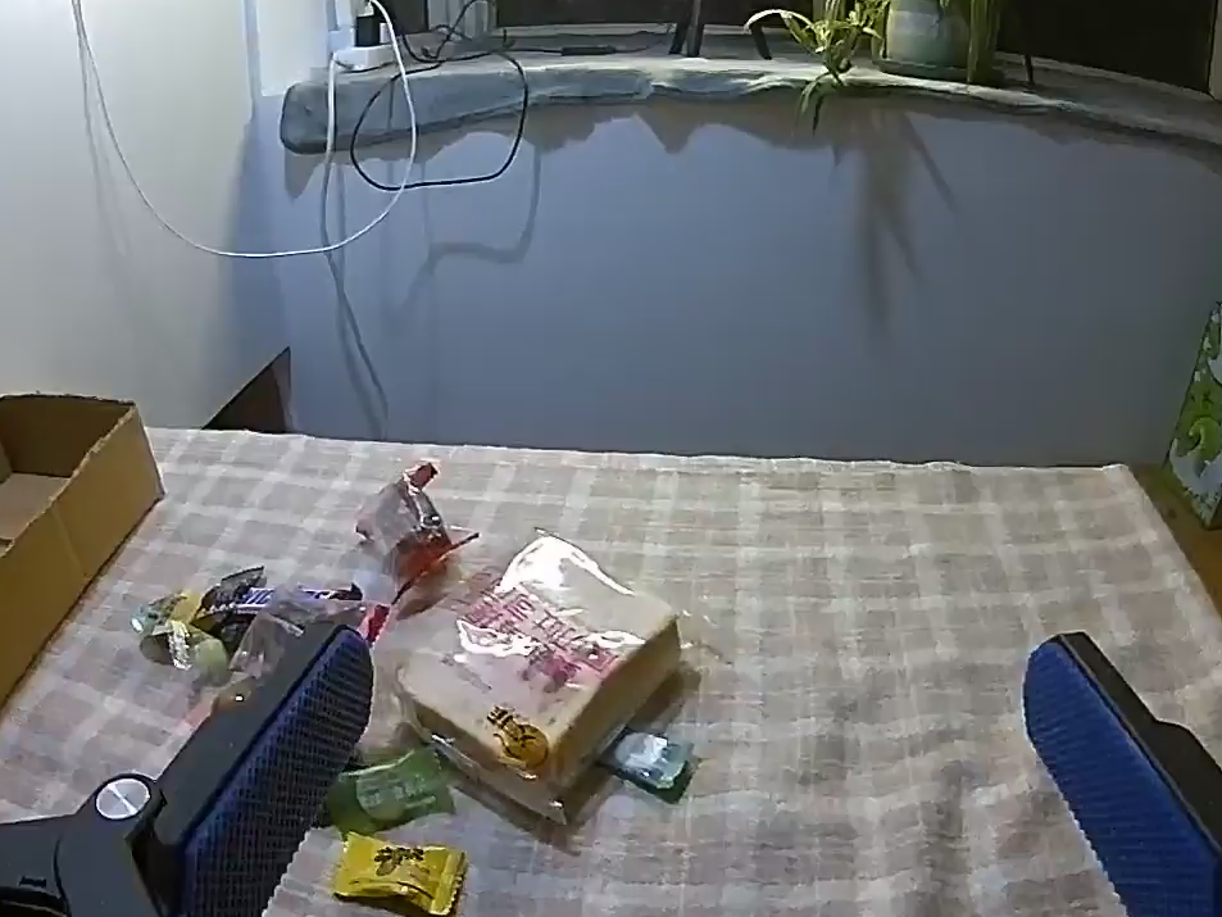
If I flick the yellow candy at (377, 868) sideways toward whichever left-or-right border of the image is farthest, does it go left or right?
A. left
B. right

B

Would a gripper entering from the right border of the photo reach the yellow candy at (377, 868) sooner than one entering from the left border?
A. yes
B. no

B

